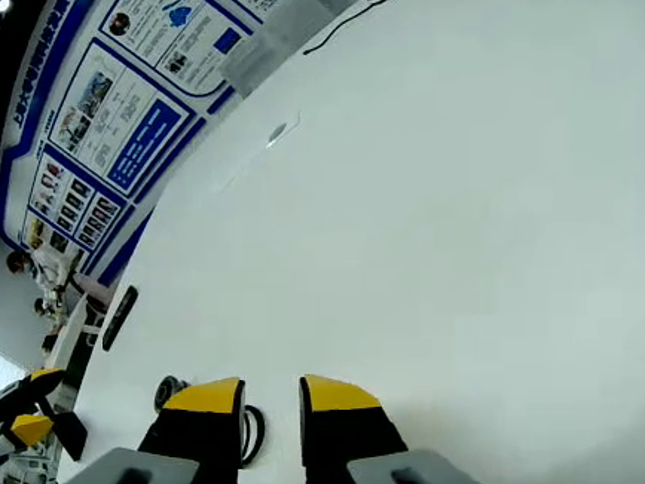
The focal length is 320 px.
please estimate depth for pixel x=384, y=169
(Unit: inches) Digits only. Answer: 9.7
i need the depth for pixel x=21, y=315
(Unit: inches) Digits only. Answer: 100.4
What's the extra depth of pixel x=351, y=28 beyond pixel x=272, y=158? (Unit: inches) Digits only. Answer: 6.1
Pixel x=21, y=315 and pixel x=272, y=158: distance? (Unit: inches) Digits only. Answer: 173.5
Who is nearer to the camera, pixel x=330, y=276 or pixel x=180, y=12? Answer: pixel x=330, y=276
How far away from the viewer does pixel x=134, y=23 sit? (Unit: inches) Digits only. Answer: 58.5
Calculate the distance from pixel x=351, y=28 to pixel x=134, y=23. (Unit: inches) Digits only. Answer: 74.9
